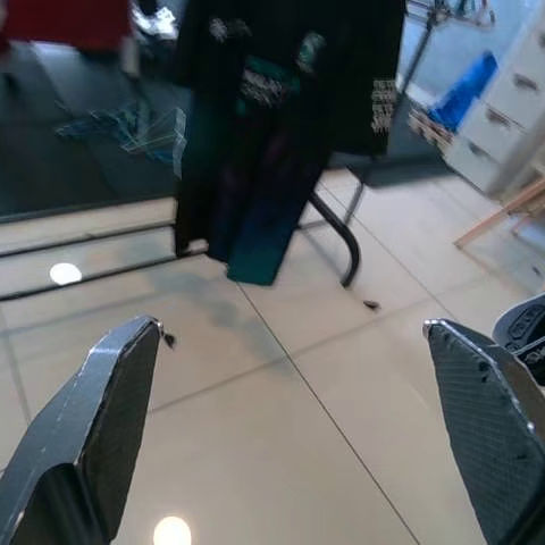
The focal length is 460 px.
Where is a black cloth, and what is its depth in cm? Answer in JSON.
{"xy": [290, 78], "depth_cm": 78.5}
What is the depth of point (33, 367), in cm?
85.9
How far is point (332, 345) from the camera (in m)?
1.11
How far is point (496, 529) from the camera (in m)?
0.08
